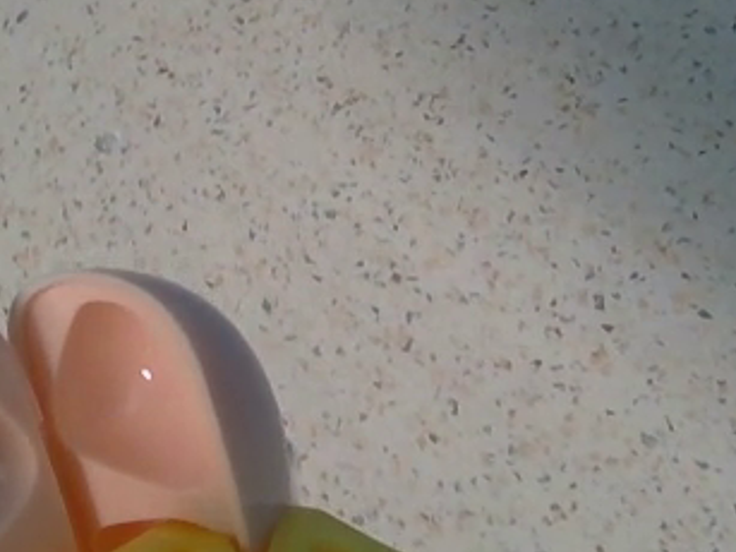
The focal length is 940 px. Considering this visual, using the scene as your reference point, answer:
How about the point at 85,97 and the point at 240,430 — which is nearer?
the point at 240,430

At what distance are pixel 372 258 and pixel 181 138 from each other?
0.077 m

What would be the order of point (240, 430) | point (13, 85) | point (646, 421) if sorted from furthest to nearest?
point (13, 85) → point (646, 421) → point (240, 430)

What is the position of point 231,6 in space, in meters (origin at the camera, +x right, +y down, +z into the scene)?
(-0.048, -0.094, 0.320)

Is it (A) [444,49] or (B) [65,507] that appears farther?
(A) [444,49]

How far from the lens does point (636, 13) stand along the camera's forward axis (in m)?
0.304

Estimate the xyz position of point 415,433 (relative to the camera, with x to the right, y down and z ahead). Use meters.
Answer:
(0.013, 0.045, 0.280)

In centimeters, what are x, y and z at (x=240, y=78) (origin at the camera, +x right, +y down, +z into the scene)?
(-4.3, -6.7, 31.2)

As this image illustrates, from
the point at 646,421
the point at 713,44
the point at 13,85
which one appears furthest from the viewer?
the point at 13,85

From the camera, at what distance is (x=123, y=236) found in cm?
30.3

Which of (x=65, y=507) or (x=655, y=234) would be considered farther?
(x=655, y=234)

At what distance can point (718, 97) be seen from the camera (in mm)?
295

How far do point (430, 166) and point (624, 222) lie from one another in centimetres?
6.0

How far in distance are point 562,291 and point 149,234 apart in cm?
13.0

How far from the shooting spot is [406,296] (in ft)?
0.950

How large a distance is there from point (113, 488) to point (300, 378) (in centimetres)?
19.7

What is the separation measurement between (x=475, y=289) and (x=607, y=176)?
0.052 meters

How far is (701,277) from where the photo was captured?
0.283 meters

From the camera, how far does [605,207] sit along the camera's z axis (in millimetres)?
290

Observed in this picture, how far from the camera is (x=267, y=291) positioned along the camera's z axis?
0.294m

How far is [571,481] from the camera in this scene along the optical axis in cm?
27.3

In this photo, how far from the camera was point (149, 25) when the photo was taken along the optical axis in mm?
321

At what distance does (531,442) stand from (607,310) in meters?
0.044
